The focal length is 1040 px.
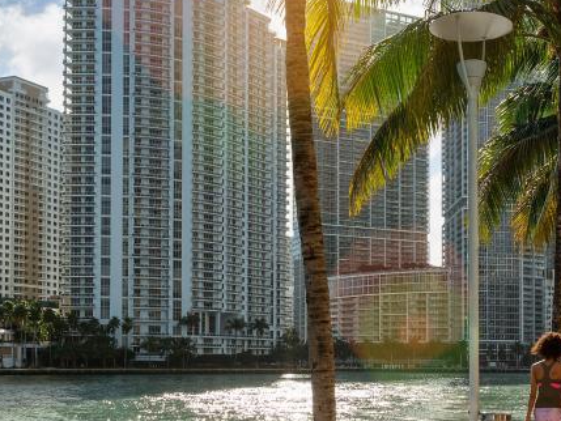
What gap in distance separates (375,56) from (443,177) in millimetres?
50810

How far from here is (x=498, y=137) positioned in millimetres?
19679

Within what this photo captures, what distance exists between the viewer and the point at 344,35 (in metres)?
13.5

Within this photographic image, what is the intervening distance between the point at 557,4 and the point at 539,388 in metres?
6.12

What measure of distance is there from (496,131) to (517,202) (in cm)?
180

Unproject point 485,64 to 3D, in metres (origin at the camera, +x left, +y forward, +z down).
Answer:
(-2.65, 13.17, -1.88)

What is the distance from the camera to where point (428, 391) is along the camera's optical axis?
260 feet

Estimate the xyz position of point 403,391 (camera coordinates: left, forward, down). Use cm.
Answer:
(-936, 7954, 1364)

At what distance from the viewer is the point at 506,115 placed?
71.2 ft

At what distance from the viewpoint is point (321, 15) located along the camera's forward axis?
37.3ft

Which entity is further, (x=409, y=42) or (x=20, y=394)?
(x=20, y=394)

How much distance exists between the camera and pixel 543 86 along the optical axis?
805 inches

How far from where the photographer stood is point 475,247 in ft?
42.4

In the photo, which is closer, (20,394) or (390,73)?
(390,73)

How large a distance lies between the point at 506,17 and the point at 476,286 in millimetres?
3580

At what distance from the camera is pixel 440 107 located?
14509 millimetres

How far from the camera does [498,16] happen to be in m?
12.2

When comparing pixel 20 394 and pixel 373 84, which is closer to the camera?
pixel 373 84

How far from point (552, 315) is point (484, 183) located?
3.66 metres

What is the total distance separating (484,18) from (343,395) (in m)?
61.6

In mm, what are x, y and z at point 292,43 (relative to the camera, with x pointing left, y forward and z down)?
(-112, 9617, -1565)
